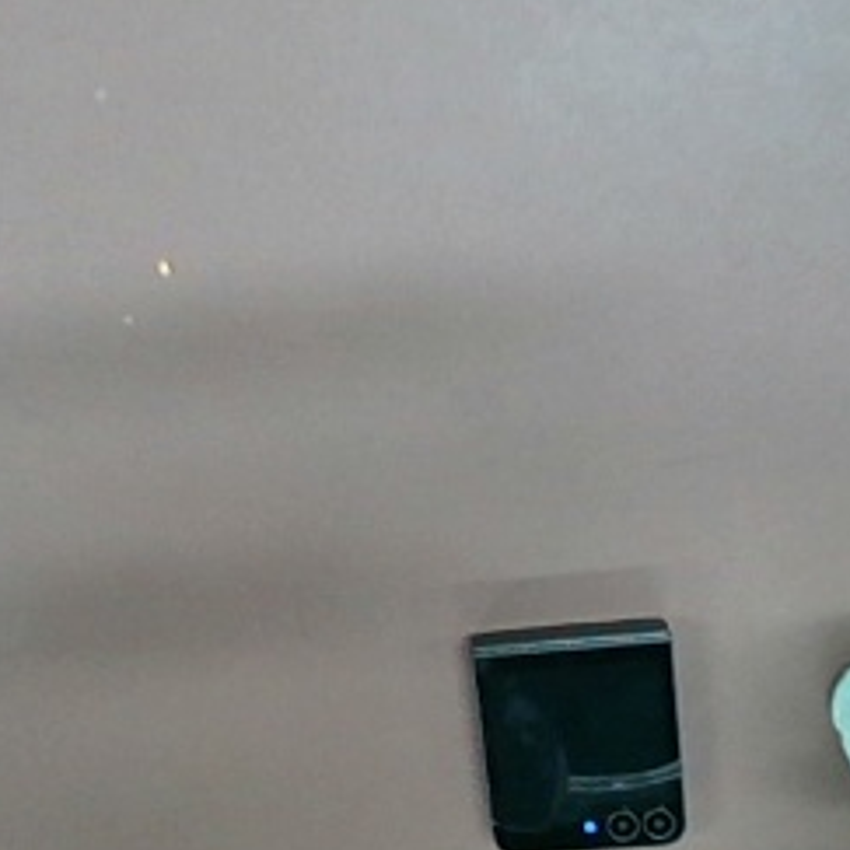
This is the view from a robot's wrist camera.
Does a 0.04 metres opening suffice to grasp the black phone at (571, 701) across its width?
a. Yes
b. No

b.

